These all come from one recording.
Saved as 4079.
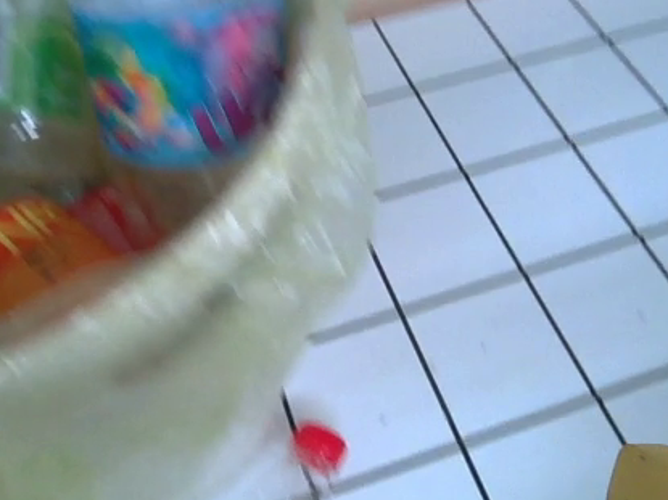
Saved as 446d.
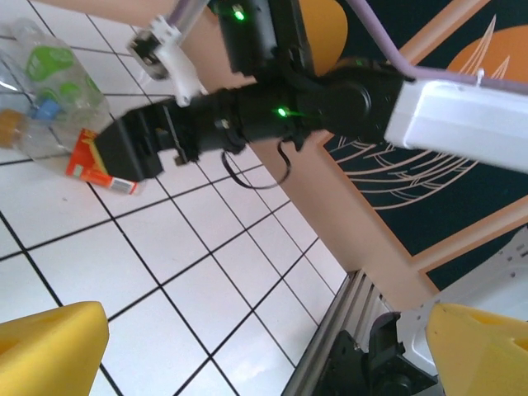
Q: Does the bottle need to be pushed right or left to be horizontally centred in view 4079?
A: Right.
